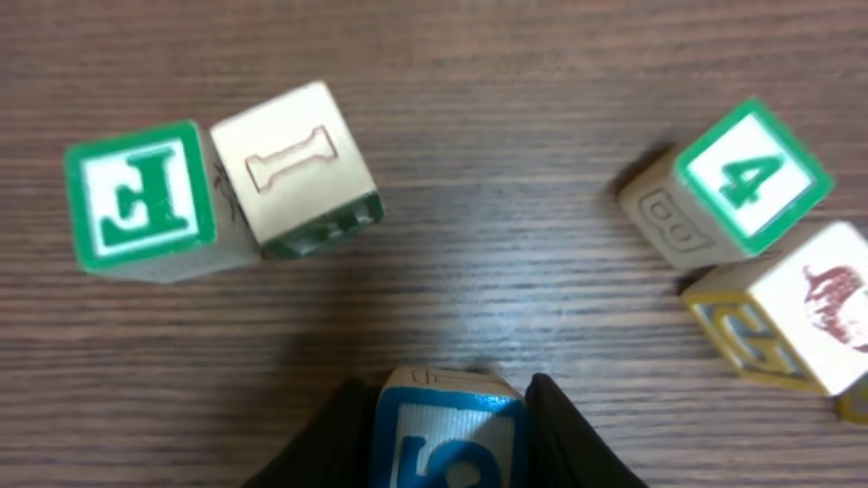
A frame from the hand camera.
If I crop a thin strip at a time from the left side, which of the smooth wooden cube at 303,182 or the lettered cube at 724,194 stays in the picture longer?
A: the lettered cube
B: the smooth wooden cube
A
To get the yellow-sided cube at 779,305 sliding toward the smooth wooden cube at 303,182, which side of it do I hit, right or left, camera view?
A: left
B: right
B
